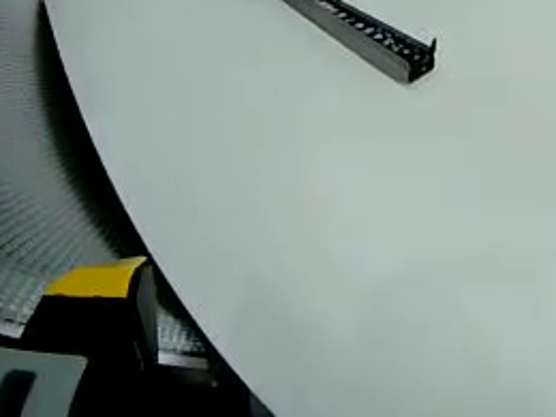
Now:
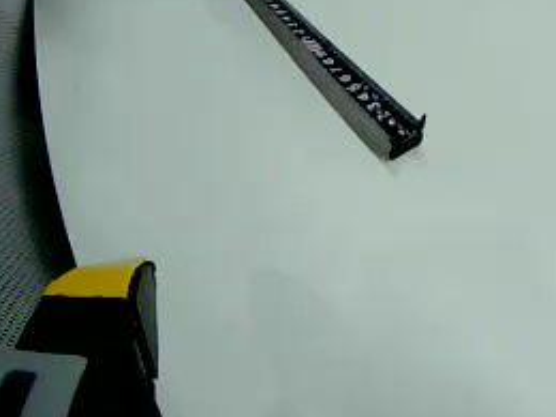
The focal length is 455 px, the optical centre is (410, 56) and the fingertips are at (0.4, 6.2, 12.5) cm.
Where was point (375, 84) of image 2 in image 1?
[386, 25]
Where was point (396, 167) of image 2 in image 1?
[414, 89]
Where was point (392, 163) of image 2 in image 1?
[410, 85]
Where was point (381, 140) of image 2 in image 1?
[399, 66]
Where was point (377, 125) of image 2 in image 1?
[395, 55]
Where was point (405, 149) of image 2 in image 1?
[421, 73]
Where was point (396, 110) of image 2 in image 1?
[408, 41]
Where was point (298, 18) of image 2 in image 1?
out of view
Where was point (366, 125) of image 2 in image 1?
[383, 57]
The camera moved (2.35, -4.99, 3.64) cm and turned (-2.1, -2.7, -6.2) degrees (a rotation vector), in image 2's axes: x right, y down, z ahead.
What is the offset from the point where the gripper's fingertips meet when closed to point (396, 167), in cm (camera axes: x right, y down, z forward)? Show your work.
Same point in image 1: (414, 89)
Lens distortion: small
Corrected for the turn = (414, 89) rotated by (2.1, 2.7, 6.2) degrees = (433, 74)
Disparity in y = 74 - 167 = -93 px
Pixels from centre = 74 - 56 = 18 px
Depth = (focal length * move down - pixels from centre * move ahead) / disparity = (455 * (-4.99) - 18 * 3.64) / (-93) = (-2270.45 - 65.52) / (-93) = -2335.97 / (-93) = 25.1 cm
Right of the camera ~ -0.8 cm
Down from the camera ~ 6.3 cm
From the fingertips = (right, down, depth) - fingertips = (-0.8, 6.3, 25.1) - (0.4, 6.2, 12.5) = (-1.2, 0.1, 12.6) cm
Would the fingertips close on that exact spot? no
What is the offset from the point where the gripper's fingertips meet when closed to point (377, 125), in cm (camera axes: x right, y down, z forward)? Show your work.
Same point in image 1: (395, 55)
Lens distortion: small
Corrected for the turn = (395, 55) rotated by (2.1, 2.7, 6.2) degrees = (418, 38)
Disparity in y = 38 - 125 = -87 px
Pixels from centre = 38 - 56 = -18 px
Depth = (focal length * move down - pixels from centre * move ahead) / disparity = (455 * (-4.99) - (-18) * 3.64) / (-87) = (-2270.45 - (-65.52)) / (-87) = -2204.93 / (-87) = 25.3 cm
Right of the camera = (x - centre x) * depth / focal length = (377 - 410) * 25.3 / 455 = -1.8 cm
Down from the camera = (y - centre y) * depth / focal length = (125 - 56) * 25.3 / 455 = 3.8 cm
From the fingertips = (right, down, depth) - fingertips = (-1.8, 3.8, 25.3) - (0.4, 6.2, 12.5) = (-2.2, -2.4, 12.8) cm
Would the fingertips close on that exact spot? no
